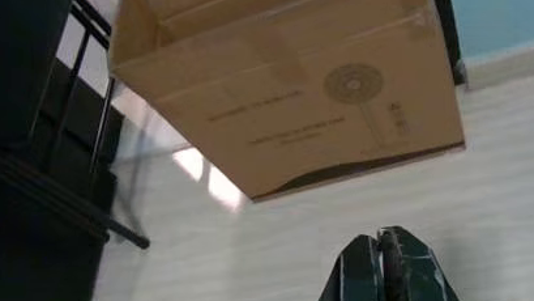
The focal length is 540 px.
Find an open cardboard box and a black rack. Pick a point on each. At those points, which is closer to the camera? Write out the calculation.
Open cardboard box: pixel (302, 76), depth ≈ 75.3 cm
Black rack: pixel (0, 143), depth ≈ 83.7 cm
Depths: 75.3 < 83.7
Answer: open cardboard box
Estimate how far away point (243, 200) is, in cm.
107.7
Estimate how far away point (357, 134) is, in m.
0.867
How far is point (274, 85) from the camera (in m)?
0.768
